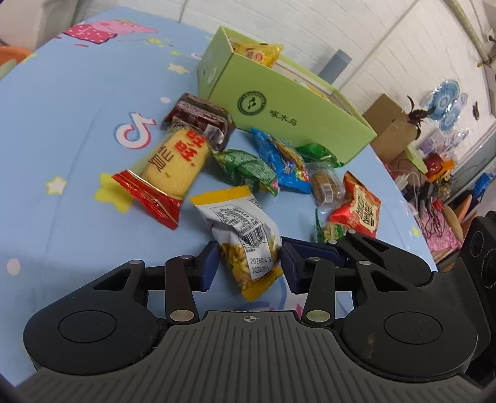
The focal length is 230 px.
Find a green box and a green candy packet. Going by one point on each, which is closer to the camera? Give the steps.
Green box: at (264, 98), depth ~ 26.2 cm
Green candy packet: at (245, 168), depth ~ 20.6 cm
Depths: 20.6 < 26.2
Answer: green candy packet
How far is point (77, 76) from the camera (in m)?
0.192
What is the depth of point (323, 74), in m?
0.697
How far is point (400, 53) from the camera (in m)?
0.702
